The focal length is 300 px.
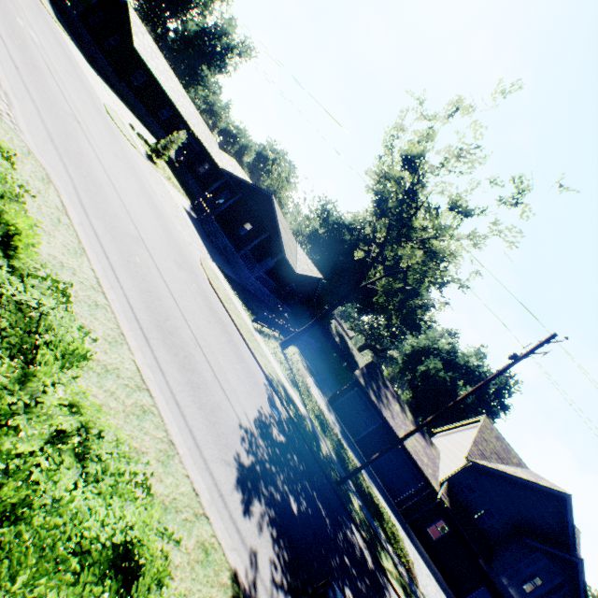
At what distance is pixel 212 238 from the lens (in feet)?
83.6

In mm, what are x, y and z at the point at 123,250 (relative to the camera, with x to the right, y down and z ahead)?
(-5763, -1583, 9836)

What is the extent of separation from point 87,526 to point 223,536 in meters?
4.63

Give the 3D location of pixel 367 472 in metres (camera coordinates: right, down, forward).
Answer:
(5.21, 13.15, 22.69)

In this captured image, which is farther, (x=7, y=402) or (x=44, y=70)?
(x=44, y=70)

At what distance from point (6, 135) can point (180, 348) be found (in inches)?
282

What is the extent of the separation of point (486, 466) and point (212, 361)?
24.3 meters

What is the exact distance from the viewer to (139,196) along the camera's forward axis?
50.1 ft

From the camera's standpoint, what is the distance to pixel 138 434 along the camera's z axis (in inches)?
214

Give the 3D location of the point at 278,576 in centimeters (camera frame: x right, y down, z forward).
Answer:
(-44, 606, 652)

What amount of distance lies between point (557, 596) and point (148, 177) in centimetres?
3933

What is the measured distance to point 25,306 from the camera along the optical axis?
9.89 ft

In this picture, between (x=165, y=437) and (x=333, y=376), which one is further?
(x=333, y=376)

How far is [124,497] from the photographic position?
264 cm

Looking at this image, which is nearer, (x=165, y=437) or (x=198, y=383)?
(x=165, y=437)

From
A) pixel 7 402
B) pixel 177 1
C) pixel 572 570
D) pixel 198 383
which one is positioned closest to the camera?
pixel 7 402

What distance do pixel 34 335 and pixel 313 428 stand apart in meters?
15.5

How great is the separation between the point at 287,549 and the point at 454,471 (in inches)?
878

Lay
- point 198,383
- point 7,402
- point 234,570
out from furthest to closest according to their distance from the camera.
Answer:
point 198,383 → point 234,570 → point 7,402

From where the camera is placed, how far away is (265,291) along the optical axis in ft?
98.9

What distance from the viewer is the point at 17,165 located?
7348 millimetres

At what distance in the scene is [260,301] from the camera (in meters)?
29.1

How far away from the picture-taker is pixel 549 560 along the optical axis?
68.3 ft
